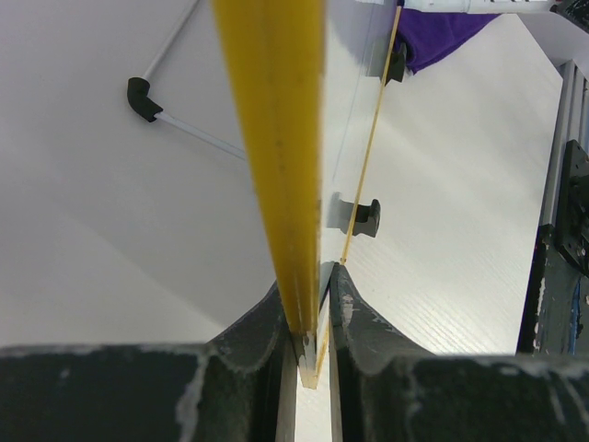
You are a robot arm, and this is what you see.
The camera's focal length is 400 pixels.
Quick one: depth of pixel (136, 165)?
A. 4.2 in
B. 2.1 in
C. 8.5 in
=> C. 8.5 in
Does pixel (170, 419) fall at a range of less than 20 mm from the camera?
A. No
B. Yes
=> A. No
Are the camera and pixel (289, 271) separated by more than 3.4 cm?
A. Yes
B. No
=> A. Yes
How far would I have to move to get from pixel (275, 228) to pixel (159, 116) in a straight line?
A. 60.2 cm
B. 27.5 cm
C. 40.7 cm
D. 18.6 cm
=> D. 18.6 cm
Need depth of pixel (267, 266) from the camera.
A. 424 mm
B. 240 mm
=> B. 240 mm
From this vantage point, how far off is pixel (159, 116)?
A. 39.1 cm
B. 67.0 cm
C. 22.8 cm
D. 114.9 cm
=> C. 22.8 cm
